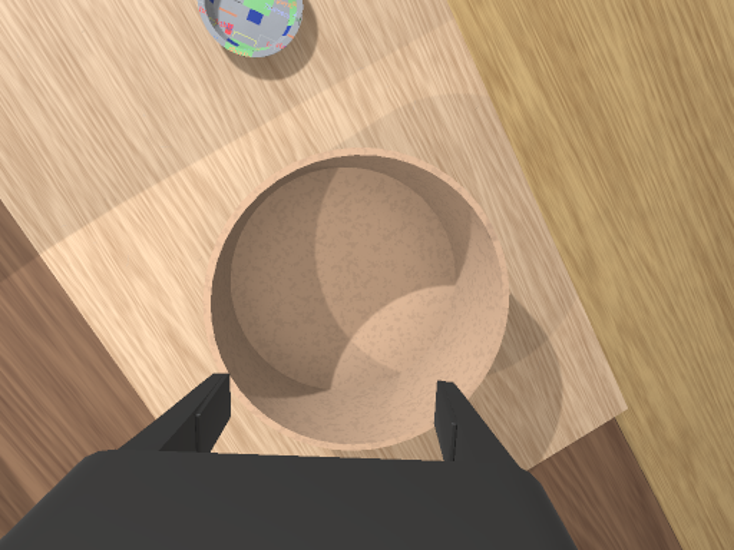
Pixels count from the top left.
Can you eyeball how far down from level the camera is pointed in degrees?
78 degrees
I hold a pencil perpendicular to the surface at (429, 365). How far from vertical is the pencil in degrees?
90 degrees
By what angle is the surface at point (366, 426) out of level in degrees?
90 degrees
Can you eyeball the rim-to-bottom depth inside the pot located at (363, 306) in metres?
0.094m
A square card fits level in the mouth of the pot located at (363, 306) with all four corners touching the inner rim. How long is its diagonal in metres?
0.190m
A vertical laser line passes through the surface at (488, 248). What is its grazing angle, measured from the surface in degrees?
1 degree
